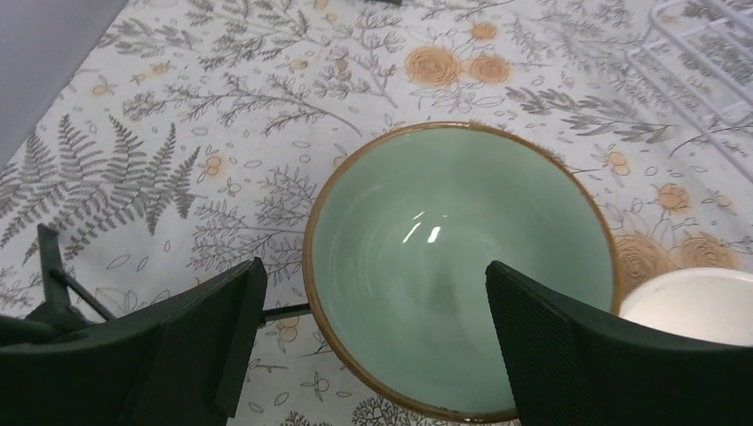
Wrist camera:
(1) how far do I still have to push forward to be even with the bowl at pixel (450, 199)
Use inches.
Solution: ~2.0 inches
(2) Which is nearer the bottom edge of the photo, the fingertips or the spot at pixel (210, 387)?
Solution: The spot at pixel (210, 387)
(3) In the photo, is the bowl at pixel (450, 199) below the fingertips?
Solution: No
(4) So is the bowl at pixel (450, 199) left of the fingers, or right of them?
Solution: Right
